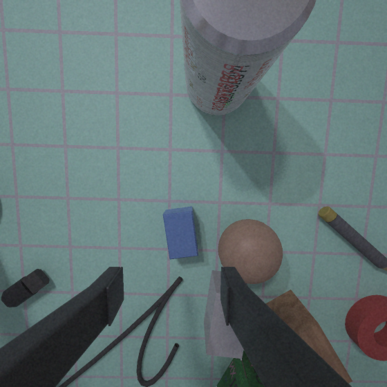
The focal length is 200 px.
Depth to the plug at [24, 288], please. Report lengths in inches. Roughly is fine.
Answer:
The plug at [24, 288] sits about 9 in away.
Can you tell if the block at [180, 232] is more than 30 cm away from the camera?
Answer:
no
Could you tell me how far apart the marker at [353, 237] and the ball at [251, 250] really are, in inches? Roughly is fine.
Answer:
Around 5 in, point to point.
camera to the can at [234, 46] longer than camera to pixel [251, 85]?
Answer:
no
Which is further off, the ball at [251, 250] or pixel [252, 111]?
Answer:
pixel [252, 111]
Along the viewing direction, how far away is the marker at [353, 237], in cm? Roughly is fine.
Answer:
I'd say 22 cm.
